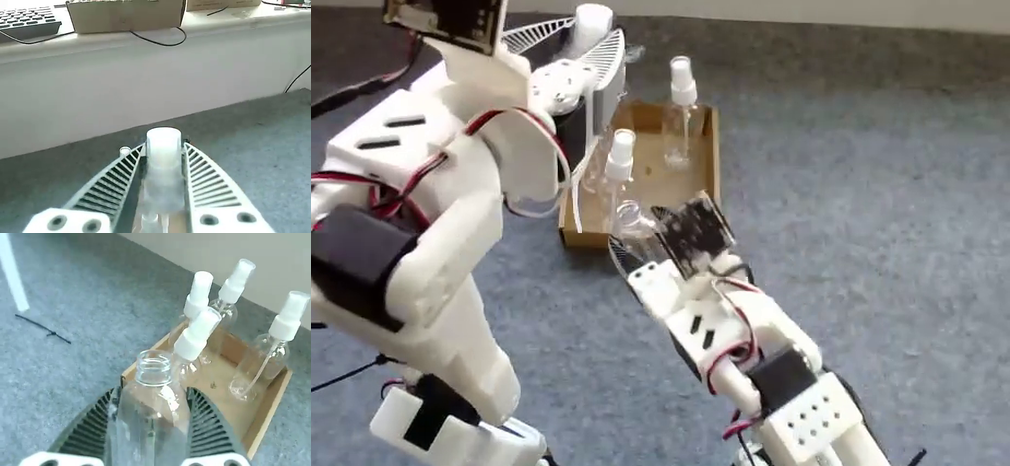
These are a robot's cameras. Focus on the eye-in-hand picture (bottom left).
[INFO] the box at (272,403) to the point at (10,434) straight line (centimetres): 29
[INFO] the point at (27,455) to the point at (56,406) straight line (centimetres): 6
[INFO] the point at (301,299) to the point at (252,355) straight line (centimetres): 8
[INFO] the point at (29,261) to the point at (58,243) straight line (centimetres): 9
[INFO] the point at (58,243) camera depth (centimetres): 50
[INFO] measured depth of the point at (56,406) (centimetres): 26
